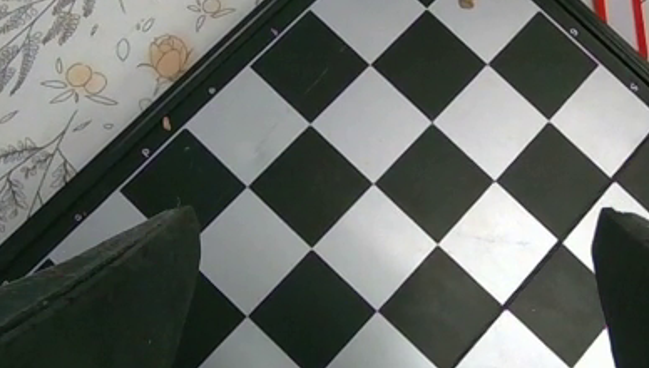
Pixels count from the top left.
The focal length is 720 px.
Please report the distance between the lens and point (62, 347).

9.9 cm.

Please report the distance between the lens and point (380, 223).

29.0 cm.

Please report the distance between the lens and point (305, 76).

29.8 cm.

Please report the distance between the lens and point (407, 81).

29.8 cm.

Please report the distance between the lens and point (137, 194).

29.1 cm.

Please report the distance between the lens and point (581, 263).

28.8 cm.

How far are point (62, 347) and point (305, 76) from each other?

21.1 cm.

